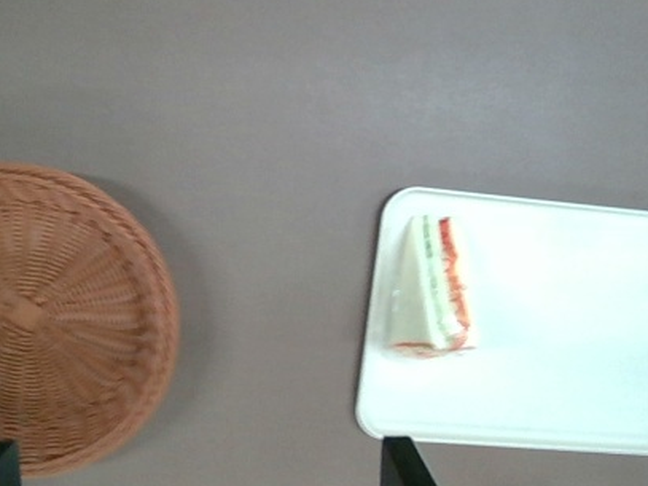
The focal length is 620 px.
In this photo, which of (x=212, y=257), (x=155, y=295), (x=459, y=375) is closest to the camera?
(x=155, y=295)

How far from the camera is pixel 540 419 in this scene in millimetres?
684

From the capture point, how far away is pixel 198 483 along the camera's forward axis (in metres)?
0.64

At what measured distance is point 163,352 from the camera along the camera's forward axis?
56.1 cm

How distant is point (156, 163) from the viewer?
0.59m

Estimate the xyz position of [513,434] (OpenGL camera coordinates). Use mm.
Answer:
(204, -207, -682)

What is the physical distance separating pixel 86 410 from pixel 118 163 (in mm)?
243

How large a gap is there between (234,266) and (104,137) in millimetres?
177

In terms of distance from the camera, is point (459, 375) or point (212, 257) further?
point (459, 375)

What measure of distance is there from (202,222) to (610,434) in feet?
1.64

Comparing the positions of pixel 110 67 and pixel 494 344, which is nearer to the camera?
pixel 110 67

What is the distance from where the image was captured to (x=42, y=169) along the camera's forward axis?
1.704ft

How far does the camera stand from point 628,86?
0.65 metres

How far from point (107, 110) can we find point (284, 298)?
251mm

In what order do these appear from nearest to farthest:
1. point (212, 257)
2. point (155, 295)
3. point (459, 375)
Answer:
1. point (155, 295)
2. point (212, 257)
3. point (459, 375)

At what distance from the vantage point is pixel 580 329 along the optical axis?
67.4 cm

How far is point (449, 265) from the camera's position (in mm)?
595

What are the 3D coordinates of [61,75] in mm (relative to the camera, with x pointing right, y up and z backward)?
(-247, 157, -563)

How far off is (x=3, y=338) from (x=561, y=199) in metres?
0.57

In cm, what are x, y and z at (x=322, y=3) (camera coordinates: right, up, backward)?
(-0.2, 22.8, -58.9)

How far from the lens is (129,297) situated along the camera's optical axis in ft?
1.92

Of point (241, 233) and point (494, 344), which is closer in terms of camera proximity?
point (241, 233)

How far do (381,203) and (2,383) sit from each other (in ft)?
1.36
